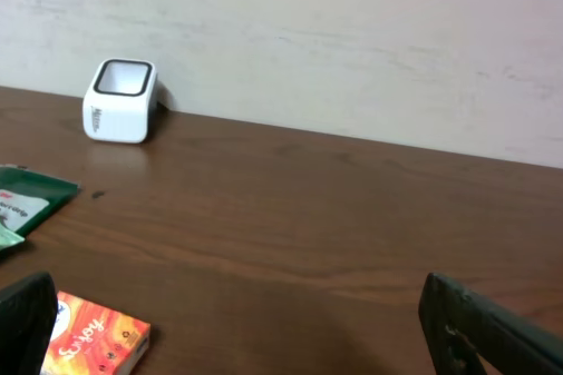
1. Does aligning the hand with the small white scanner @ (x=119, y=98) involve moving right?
Nope.
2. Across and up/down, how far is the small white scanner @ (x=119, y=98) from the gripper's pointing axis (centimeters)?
15.6 cm to the left, then 3.8 cm down.
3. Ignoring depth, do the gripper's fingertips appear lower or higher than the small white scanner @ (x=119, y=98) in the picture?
Lower.
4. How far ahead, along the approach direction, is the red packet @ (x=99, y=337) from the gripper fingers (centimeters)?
8.7 cm.
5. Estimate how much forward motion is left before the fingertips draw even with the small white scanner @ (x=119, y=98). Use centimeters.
40.8 cm.
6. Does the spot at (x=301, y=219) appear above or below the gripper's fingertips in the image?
Above.
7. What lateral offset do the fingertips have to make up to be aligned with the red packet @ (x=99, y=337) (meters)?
0.083 m to the left.
